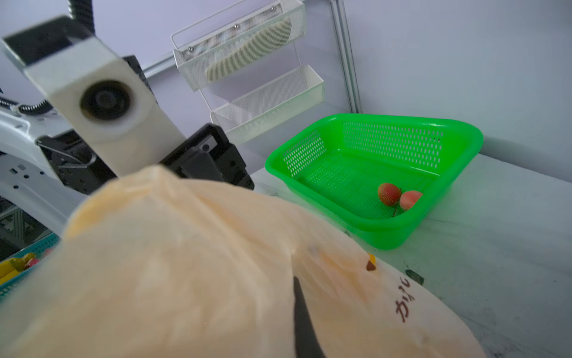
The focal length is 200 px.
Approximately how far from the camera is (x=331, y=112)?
760 mm

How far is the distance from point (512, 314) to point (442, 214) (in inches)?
5.54

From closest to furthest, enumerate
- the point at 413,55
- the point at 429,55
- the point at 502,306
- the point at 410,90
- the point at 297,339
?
1. the point at 297,339
2. the point at 502,306
3. the point at 429,55
4. the point at 413,55
5. the point at 410,90

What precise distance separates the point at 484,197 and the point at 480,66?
8.54 inches

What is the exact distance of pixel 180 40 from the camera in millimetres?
550

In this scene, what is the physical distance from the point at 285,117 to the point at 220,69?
20.5cm

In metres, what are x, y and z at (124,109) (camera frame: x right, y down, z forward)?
(-0.080, -0.030, 0.102)

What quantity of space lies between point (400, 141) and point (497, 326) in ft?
1.013

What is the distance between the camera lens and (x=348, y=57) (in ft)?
2.223

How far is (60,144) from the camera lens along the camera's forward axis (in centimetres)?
21.1

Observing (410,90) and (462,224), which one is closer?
(462,224)

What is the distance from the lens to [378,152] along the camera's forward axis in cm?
49.0

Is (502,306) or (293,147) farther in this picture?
(293,147)

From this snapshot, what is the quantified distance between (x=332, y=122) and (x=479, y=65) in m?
0.301

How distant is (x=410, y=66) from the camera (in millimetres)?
486

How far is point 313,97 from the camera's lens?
568mm

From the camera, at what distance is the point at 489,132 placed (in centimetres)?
38.6

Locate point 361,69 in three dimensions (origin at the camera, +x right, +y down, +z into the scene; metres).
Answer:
(0.260, -0.316, 0.657)

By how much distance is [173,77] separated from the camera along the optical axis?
1.898 feet

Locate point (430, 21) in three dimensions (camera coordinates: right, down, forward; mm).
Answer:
(297, -285, 402)

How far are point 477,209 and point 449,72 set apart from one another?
0.266 meters

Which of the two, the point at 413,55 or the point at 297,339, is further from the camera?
the point at 413,55

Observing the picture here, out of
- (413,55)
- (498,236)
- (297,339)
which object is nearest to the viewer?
(297,339)
